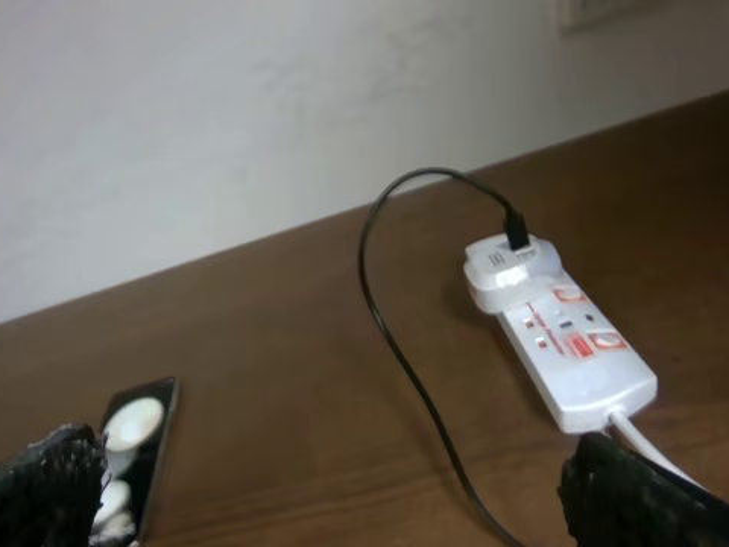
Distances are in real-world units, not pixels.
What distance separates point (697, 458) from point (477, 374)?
142mm

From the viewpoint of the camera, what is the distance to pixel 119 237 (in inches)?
25.10

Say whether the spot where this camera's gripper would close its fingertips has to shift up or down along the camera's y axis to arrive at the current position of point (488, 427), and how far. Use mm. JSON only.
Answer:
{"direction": "down", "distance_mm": 71}

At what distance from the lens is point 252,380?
1.447 ft

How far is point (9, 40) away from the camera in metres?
0.500

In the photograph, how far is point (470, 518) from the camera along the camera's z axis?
29.4 centimetres

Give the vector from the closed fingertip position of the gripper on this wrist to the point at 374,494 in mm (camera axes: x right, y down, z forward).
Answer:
(11, 109, 226)

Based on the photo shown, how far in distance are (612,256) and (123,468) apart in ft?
1.495

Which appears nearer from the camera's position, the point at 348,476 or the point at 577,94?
the point at 348,476

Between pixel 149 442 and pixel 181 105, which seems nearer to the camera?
pixel 149 442

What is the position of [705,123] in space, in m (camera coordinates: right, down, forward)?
(0.406, -0.179, 0.605)

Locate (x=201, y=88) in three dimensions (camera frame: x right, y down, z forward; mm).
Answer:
(-189, -213, 557)

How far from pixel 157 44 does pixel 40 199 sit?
24.9cm

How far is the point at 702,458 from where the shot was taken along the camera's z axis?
0.947 feet

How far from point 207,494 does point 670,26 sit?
71.4cm

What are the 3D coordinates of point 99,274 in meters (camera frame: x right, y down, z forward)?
(-0.366, 0.001, 0.660)

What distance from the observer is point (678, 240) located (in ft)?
1.466

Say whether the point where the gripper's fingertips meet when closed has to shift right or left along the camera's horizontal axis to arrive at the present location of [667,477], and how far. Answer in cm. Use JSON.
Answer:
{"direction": "right", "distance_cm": 5.0}

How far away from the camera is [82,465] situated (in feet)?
0.281

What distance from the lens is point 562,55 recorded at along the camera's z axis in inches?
23.83

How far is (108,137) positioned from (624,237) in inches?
22.45

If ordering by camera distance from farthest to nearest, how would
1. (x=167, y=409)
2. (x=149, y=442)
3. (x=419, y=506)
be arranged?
(x=167, y=409) → (x=149, y=442) → (x=419, y=506)

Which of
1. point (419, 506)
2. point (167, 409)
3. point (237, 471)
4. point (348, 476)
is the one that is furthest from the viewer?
point (167, 409)

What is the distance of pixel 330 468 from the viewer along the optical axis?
34.5 cm

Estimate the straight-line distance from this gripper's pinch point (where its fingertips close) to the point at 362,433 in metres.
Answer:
0.281

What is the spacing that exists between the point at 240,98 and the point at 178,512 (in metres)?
0.439
